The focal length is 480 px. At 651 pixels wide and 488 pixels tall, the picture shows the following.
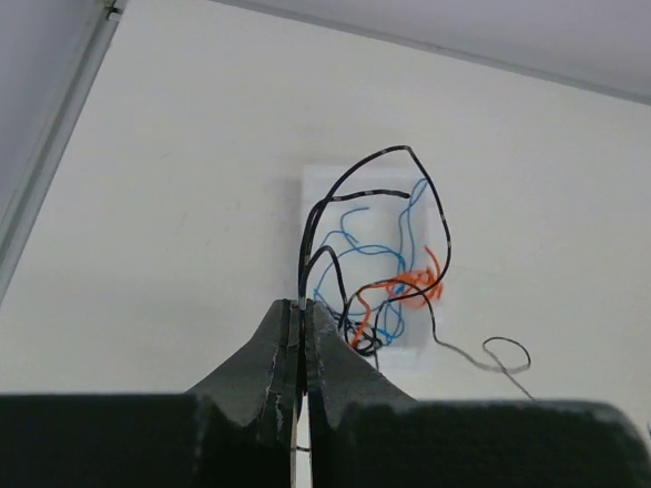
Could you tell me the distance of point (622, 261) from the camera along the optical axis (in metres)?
0.52

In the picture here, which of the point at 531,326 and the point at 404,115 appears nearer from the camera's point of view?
the point at 531,326

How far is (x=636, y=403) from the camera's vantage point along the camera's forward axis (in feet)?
1.56

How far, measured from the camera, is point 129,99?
1.751ft

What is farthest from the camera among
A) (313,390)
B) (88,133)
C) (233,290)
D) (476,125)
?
(476,125)

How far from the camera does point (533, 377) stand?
0.47 metres

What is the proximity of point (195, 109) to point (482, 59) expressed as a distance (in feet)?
1.15

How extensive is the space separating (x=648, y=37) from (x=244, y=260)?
19.50 inches

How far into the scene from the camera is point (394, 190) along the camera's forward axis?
0.52 meters

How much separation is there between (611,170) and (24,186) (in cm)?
65.0

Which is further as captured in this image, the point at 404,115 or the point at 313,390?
the point at 404,115

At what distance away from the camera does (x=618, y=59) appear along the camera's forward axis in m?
0.56

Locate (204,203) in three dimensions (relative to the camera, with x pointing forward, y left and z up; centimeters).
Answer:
(50.2, 12.7, 4.2)

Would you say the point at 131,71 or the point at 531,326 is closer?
the point at 531,326

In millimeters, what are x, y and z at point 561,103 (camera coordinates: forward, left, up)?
(577, -278, 165)

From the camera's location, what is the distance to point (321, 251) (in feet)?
1.60

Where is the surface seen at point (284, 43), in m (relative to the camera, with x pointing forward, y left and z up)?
(0.573, 0.049, 0.237)

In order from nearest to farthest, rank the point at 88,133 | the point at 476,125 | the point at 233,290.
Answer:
the point at 233,290 → the point at 88,133 → the point at 476,125

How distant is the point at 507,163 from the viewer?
54.6 cm

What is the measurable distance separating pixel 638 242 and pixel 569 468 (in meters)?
0.59

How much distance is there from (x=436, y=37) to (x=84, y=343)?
519 millimetres

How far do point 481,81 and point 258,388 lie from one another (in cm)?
57.8

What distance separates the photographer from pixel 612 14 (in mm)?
513
